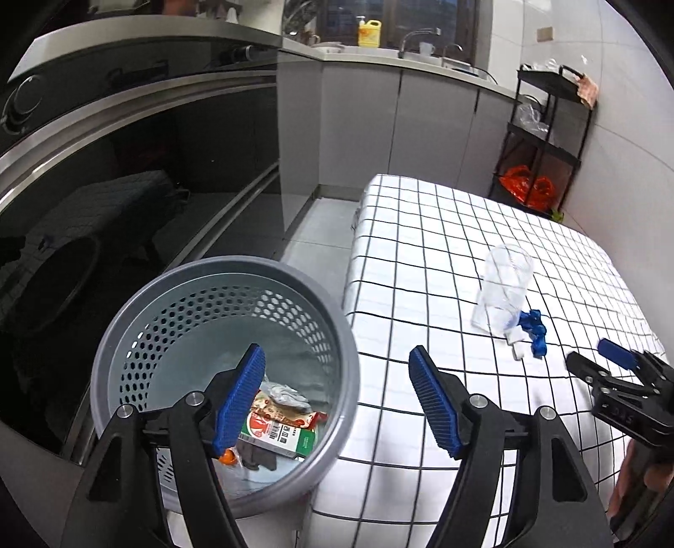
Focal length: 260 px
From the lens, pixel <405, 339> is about 239 millimetres away.
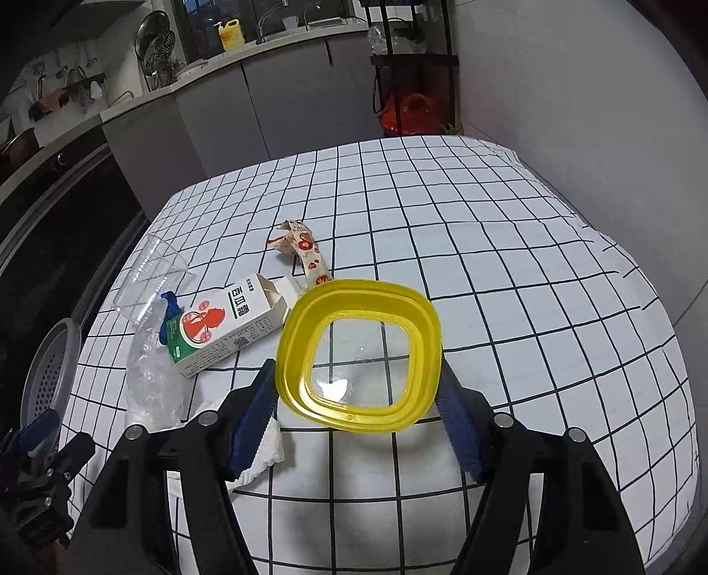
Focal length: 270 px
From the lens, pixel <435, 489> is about 123 millimetres away.
